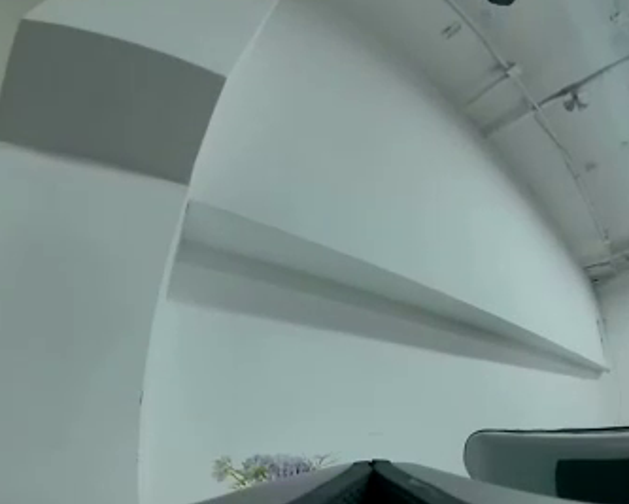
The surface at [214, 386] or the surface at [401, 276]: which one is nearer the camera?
The surface at [214, 386].
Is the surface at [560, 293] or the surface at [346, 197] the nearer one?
The surface at [346, 197].
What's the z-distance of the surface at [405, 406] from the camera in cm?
75.3 cm.
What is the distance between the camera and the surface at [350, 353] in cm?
74.8 cm.
